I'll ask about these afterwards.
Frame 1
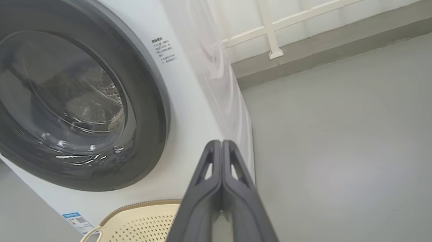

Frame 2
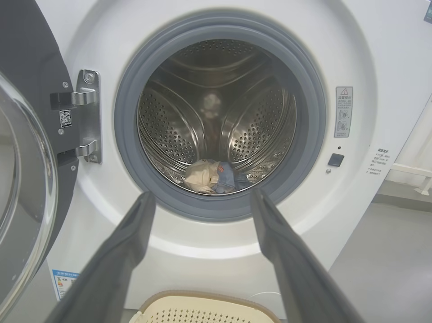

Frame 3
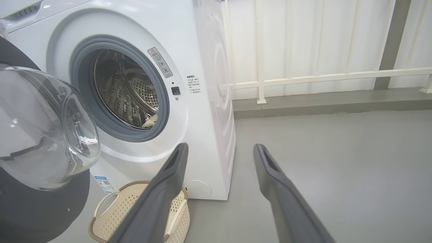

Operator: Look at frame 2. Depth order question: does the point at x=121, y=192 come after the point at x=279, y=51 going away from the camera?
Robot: Yes
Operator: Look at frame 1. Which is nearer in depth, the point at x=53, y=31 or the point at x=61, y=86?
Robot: The point at x=53, y=31
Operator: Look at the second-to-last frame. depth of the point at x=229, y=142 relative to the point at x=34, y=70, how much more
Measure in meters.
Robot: Approx. 0.497 m
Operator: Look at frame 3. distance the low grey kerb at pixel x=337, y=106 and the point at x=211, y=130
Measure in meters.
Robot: Approx. 1.102 m
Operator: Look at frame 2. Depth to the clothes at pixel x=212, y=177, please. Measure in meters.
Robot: Approx. 0.534 m
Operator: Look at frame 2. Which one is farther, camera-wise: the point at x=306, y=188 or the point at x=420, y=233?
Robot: The point at x=420, y=233
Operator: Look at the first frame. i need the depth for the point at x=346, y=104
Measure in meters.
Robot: Approx. 0.930 m
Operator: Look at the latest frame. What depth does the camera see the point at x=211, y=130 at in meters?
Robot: Approx. 0.500 m
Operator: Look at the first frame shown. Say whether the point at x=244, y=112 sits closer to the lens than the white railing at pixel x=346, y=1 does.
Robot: Yes
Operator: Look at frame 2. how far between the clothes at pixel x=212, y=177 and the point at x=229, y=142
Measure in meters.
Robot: Approx. 0.211 m
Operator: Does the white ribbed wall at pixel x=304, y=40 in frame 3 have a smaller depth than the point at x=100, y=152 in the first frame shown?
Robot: No
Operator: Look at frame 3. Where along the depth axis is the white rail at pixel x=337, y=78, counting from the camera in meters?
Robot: Approx. 1.190 m
